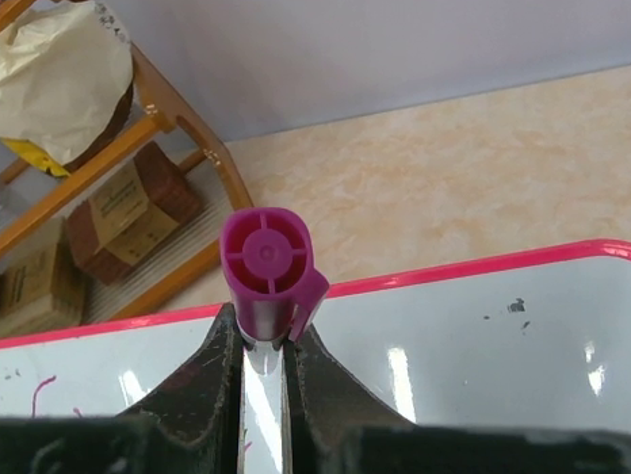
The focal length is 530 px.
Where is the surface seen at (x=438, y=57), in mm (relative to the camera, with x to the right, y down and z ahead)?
(118, -174, 523)

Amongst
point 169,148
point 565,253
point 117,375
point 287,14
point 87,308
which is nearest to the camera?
point 565,253

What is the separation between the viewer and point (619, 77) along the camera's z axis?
45.4 cm

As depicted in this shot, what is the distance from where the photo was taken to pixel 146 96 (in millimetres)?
477

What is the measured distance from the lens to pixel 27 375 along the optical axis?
31.4 cm

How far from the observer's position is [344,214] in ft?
1.70

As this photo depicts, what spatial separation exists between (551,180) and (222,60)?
1.224ft

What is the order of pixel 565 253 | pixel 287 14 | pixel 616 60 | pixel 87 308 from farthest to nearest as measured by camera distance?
1. pixel 87 308
2. pixel 287 14
3. pixel 616 60
4. pixel 565 253

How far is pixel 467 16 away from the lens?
47.6 cm

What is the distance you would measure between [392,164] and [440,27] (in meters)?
0.13

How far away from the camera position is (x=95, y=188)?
65.7cm

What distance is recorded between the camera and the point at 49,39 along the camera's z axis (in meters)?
0.41

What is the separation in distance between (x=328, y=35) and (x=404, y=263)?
245 millimetres

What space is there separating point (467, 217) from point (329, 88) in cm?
23.5

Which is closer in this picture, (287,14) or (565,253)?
(565,253)

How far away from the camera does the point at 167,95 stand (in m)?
0.55

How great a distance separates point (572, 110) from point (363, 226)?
0.20 m

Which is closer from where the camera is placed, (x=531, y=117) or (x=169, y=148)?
(x=531, y=117)

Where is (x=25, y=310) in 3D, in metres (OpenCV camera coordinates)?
(-0.327, 0.083, 0.574)

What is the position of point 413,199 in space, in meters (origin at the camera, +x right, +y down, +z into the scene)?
(0.088, -0.034, 0.488)

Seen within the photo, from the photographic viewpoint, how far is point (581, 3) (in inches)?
17.36

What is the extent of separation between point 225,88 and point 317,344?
57.0cm
